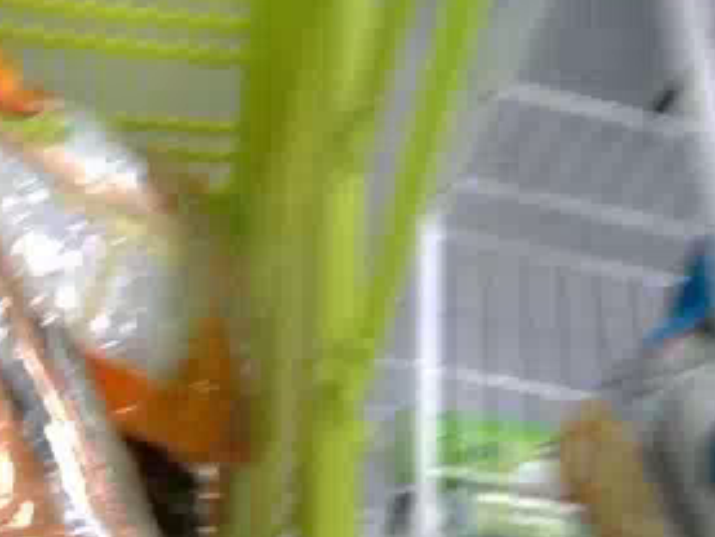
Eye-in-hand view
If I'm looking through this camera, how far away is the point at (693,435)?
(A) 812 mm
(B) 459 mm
(B)
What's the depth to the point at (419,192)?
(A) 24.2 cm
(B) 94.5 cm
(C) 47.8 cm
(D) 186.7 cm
(A)
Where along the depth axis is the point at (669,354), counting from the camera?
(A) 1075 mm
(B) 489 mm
(B)
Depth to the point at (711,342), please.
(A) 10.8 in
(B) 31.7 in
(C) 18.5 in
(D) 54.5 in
(C)
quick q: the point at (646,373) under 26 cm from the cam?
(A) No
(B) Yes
(A)
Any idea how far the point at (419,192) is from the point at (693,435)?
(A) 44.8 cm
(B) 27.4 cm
(B)
